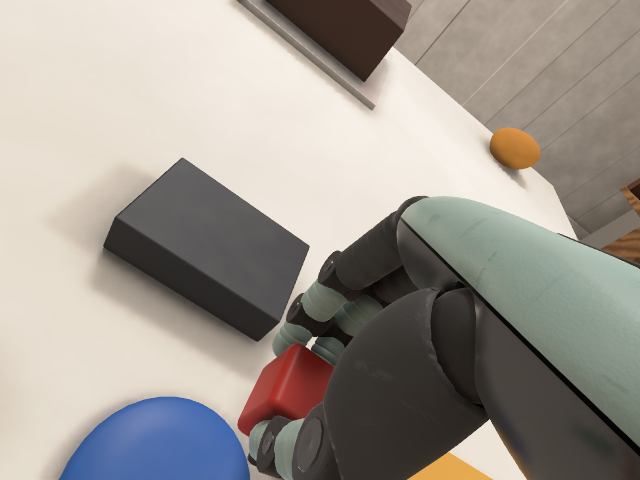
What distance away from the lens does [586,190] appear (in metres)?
4.074

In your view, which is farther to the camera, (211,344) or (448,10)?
(448,10)

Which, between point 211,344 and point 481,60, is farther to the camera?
point 481,60

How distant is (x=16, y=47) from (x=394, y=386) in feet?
1.391

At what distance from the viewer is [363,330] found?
8.7cm

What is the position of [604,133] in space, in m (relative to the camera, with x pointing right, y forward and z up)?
(2.651, 3.718, 0.992)

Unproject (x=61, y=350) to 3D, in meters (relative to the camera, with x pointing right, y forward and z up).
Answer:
(-0.147, 0.227, -0.063)

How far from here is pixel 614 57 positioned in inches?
131.95

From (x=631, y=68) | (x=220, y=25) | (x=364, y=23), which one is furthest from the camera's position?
(x=631, y=68)

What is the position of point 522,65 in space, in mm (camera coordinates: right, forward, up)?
(1795, 3537, 1547)

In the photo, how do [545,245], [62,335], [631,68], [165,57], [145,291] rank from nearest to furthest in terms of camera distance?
[545,245] → [62,335] → [145,291] → [165,57] → [631,68]

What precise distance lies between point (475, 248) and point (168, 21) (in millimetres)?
557

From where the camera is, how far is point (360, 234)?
1.551ft

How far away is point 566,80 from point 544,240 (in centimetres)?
430.3

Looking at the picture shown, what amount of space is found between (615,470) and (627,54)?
4.422 metres

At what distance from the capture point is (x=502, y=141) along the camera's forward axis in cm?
102.2

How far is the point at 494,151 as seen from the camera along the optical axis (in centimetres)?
103.6

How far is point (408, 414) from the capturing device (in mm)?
75

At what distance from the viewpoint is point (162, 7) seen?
1.704 ft

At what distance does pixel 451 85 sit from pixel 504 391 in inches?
164.26

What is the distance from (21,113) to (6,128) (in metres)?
0.021

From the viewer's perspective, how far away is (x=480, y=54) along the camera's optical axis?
3.559 m

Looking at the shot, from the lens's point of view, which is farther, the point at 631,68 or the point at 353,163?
the point at 631,68
